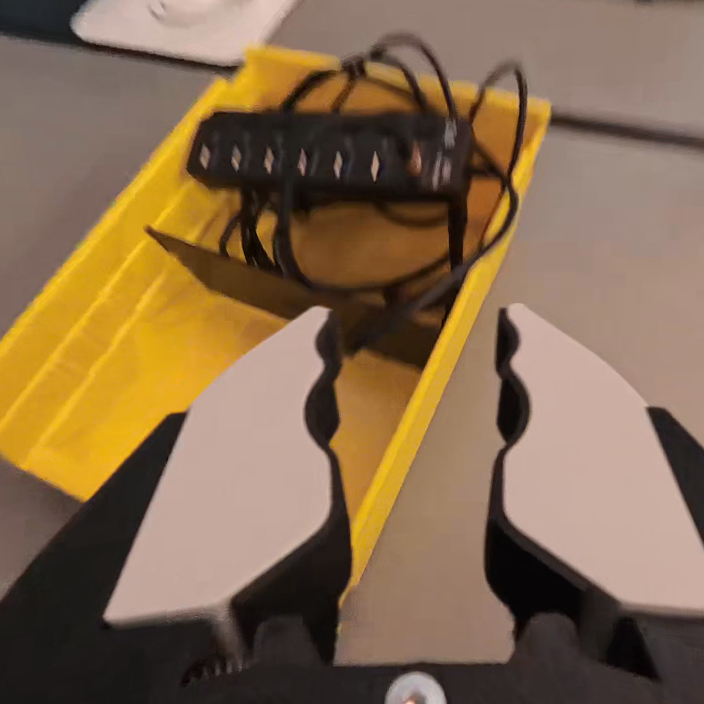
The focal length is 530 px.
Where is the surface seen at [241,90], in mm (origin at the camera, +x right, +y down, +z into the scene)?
(-70, -178, 366)

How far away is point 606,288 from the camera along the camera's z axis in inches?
13.15

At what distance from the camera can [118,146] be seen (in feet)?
1.666

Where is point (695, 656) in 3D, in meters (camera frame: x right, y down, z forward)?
(0.038, 0.033, 0.054)

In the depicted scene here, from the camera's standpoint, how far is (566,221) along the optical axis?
363 mm

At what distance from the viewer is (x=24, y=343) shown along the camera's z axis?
302 millimetres

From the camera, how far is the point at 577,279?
1.122 ft

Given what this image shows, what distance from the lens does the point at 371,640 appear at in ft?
0.941

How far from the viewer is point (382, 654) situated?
0.283m

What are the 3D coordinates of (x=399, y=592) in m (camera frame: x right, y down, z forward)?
(0.030, 0.133, 0.293)

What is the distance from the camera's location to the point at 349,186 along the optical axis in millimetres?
295

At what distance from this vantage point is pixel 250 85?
37.1 centimetres
